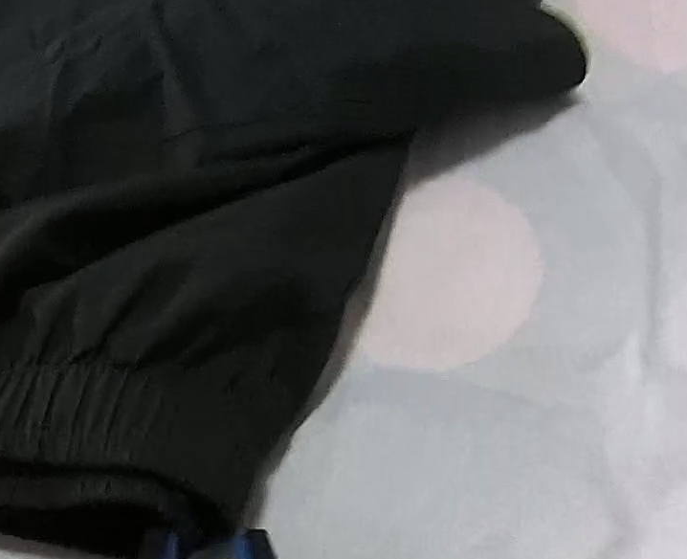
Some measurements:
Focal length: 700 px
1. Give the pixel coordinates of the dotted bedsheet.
(651, 306)
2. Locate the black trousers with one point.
(124, 134)
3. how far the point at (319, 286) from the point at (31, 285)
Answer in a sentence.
The distance separating the point at (319, 286) and the point at (31, 285) is roughly 78 mm.
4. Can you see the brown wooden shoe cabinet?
No.
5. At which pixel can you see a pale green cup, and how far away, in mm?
I can't see the pale green cup here.
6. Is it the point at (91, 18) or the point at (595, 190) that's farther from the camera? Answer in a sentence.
Comparing the point at (91, 18) with the point at (595, 190), the object at greater depth is the point at (91, 18).
